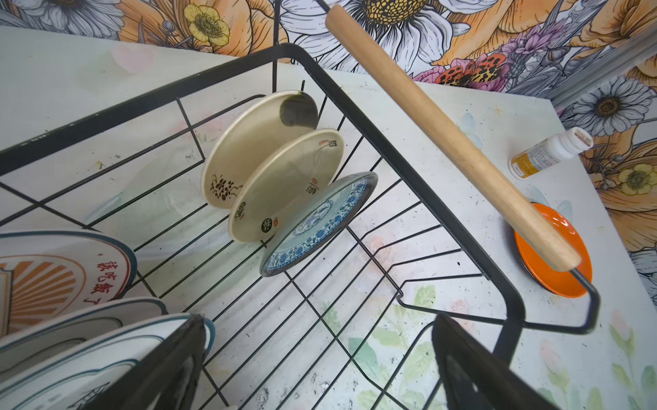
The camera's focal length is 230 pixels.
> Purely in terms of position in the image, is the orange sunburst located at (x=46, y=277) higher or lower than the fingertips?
higher
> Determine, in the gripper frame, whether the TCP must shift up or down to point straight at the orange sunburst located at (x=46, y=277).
down
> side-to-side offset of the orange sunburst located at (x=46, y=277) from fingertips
20.7 cm to the left
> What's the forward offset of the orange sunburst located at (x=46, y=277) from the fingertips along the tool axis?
around 7.3 cm
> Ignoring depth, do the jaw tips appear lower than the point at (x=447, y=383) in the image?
no
